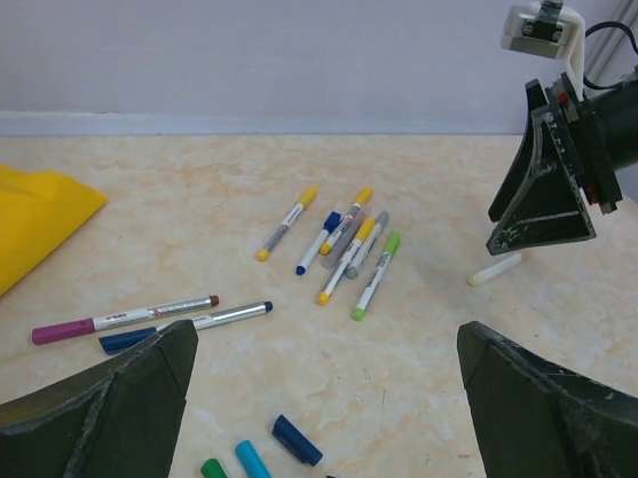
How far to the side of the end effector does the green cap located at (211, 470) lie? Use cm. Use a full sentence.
The lateral offset of the green cap located at (211, 470) from the gripper fingertips is 7.4 cm to the left.
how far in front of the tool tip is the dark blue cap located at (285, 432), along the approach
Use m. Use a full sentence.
Only counting the approach direction, the dark blue cap located at (285, 432) is forward of the fingertip plane by 0.037 m.
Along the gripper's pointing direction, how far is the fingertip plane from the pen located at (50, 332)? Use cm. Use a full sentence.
The remaining forward travel before the fingers are even with the pen located at (50, 332) is 9.8 cm.
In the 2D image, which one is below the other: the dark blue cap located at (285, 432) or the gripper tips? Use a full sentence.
In the 2D image, the dark blue cap located at (285, 432) is below the gripper tips.
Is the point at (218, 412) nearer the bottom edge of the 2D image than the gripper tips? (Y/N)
Y.
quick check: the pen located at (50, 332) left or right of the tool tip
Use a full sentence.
For alignment with the pen located at (50, 332), the direction of travel is left.
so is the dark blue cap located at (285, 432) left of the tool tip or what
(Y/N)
Y.
